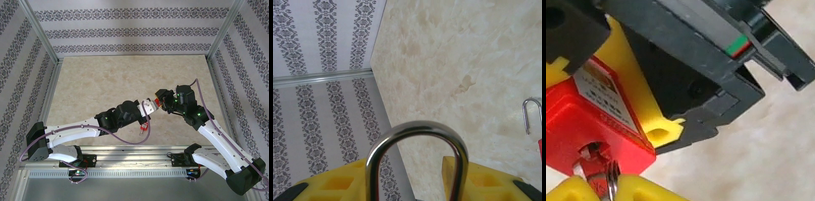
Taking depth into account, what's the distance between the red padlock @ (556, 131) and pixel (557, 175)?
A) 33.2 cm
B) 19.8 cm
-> A
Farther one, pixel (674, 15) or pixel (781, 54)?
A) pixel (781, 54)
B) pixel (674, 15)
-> A
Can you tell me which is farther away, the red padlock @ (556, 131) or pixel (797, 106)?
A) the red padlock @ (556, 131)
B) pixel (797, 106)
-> B
